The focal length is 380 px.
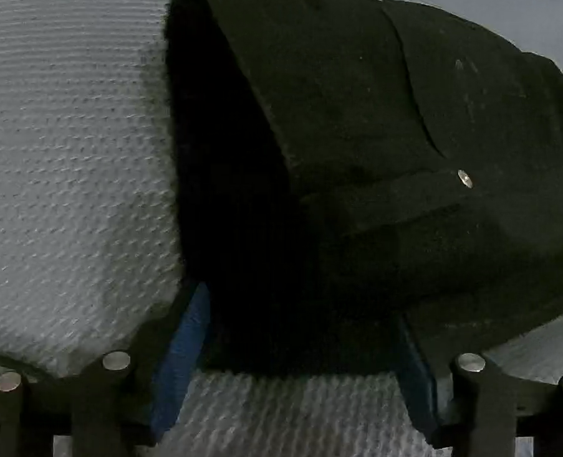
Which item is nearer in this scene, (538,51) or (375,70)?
(375,70)

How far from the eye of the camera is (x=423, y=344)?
0.278 feet

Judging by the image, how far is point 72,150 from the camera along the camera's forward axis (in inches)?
6.02

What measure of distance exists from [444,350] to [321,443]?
3.43 inches

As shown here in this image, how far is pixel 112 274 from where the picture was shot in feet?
0.47

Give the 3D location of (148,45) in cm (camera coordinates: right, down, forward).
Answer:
(-7.2, -9.6, 17.9)

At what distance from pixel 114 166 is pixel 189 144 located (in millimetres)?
36

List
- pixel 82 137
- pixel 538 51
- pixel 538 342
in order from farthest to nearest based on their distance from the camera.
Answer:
pixel 538 51
pixel 538 342
pixel 82 137

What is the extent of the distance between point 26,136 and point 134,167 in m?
0.06

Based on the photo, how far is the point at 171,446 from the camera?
0.405ft

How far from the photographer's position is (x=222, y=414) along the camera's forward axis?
13.2 centimetres

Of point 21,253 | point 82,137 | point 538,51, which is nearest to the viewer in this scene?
point 21,253

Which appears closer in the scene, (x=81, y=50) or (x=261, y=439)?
(x=261, y=439)

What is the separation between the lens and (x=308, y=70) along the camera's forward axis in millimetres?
139

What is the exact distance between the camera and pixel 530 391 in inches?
2.68

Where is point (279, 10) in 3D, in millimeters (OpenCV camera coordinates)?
(-1, -92, 144)

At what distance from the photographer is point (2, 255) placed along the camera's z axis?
128 millimetres

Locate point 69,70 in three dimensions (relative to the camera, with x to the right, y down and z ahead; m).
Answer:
(-0.108, -0.077, 0.160)

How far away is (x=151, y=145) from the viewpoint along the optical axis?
0.542 feet

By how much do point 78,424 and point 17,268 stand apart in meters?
0.10

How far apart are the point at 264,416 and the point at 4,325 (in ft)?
0.36

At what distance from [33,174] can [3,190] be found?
1.6cm

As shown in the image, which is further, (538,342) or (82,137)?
(538,342)
